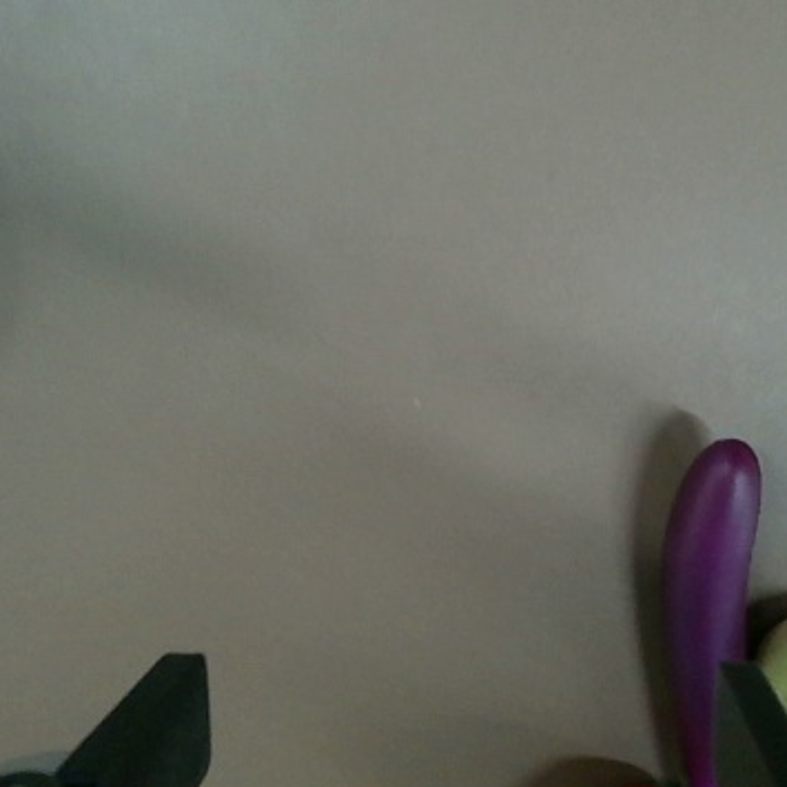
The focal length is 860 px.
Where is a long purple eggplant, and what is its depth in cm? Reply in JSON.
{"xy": [714, 515], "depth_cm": 37.3}
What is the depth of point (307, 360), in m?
0.380
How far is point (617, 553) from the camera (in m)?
0.414
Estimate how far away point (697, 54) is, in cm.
37.0
